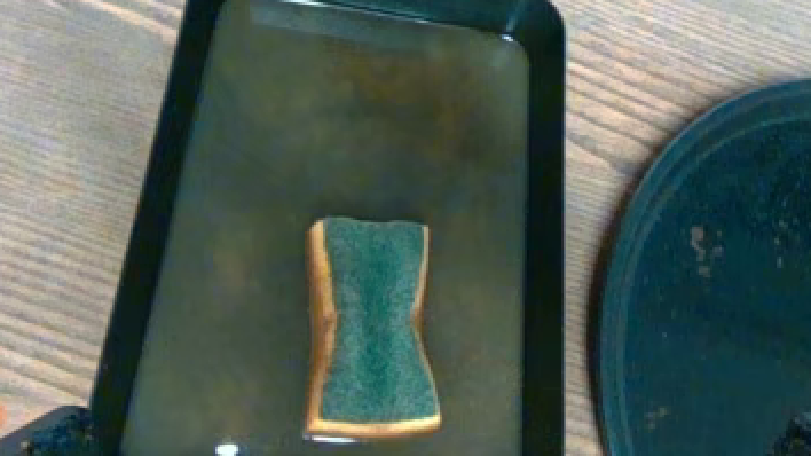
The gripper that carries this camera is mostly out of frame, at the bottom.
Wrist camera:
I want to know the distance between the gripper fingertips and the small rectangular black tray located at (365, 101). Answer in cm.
30.5 cm
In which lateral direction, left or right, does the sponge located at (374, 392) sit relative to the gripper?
Left
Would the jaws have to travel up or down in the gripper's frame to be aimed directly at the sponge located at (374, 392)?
Down
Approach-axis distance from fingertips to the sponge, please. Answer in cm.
16.7 cm
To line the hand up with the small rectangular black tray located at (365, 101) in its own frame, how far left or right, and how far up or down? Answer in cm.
3.8 cm to the left / 5.8 cm down
